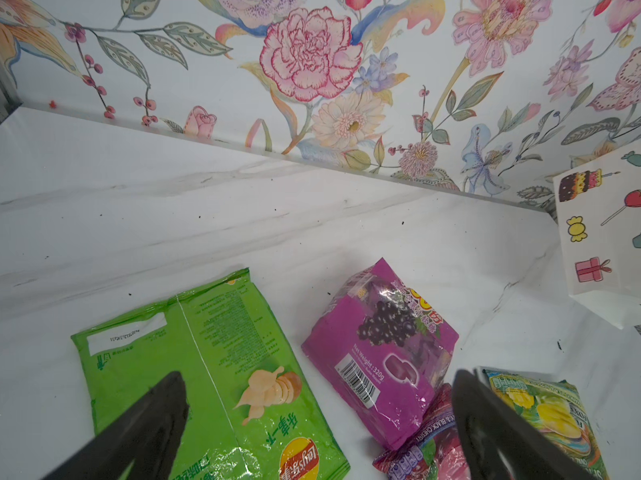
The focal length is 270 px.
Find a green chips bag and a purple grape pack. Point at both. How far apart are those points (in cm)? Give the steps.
Green chips bag: pixel (257, 432), depth ≈ 24.4 cm
Purple grape pack: pixel (380, 342), depth ≈ 28.4 cm
Difference across the image ≈ 13.5 cm
Depth difference = 28.4 − 24.4 = 4.0 cm
Total distance = √(difference across the image² + depth difference²) = √(13.5² + 4.0²) = 14.1 cm
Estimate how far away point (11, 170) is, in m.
0.330
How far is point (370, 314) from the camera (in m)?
0.298
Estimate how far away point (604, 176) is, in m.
0.359
